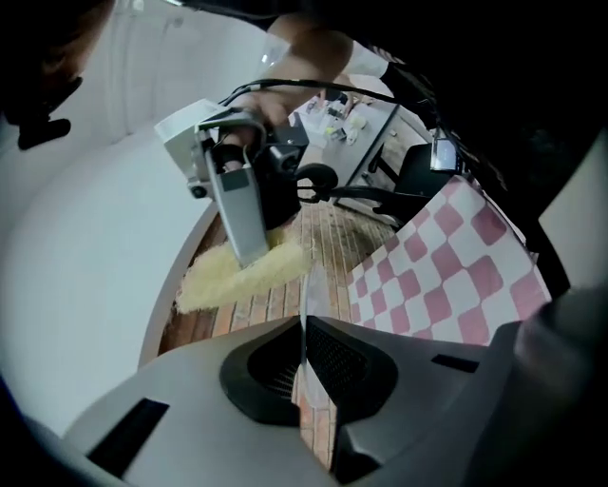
What's the distance between the scrubber seen at (244, 277) and the spot at pixel (222, 137), in inches? -> 4.6
What's the distance between the spot at pixel (178, 221) and the spot at pixel (216, 258), in inches? -> 19.2
What's the distance between the spot at pixel (397, 329) and the spot at pixel (276, 243), in inches? -> 19.0
What's the distance between the spot at pixel (219, 235) and the spot at pixel (227, 278), in inches? -> 23.3
what is distance of the scrubber seen at (244, 277) to the camera
(in inches) -> 3.5
What depth does the camera see the spot at pixel (397, 329) at, in inches? -> 14.1
